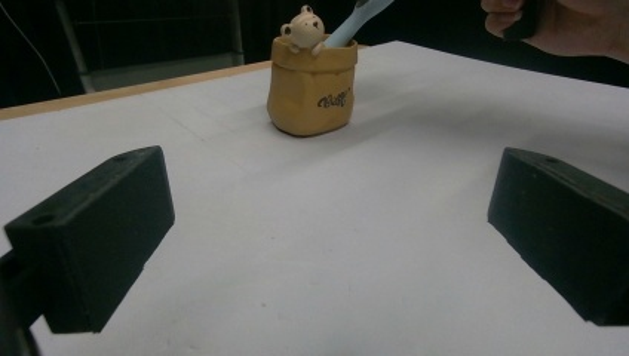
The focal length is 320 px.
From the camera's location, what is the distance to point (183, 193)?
220 mm

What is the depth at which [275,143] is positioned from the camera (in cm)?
28.7

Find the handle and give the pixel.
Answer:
(349, 24)

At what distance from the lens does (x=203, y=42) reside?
1.689 metres

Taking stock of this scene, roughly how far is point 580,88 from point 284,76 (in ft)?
1.453

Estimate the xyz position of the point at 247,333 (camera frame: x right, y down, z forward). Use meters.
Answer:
(-0.030, 0.067, 0.139)

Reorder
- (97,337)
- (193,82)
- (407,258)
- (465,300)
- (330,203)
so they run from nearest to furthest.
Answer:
(97,337) → (465,300) → (407,258) → (330,203) → (193,82)

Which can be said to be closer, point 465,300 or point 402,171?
point 465,300

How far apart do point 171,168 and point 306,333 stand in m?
0.168

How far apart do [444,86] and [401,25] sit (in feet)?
1.699

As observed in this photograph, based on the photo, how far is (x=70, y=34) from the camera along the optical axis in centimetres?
127.7

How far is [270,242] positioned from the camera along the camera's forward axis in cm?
18.6

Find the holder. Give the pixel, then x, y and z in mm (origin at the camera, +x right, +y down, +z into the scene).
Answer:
(312, 83), at (-2, -80, 270)

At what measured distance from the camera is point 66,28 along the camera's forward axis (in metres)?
1.263

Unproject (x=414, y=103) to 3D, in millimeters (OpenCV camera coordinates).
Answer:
(120, -91, 387)

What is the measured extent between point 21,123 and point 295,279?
1.030 ft

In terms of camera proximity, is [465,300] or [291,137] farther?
[291,137]

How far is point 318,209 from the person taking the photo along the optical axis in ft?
0.696

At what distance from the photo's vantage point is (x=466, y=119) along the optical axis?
0.350 m
